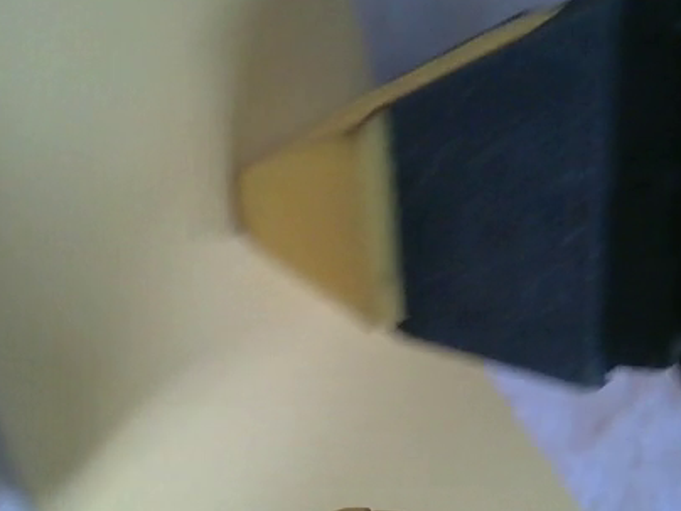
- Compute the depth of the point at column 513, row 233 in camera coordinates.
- Around 9.7 cm.
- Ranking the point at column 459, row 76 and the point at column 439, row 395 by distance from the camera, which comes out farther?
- The point at column 439, row 395 is more distant.
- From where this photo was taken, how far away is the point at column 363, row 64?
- It's about 14.7 cm away.
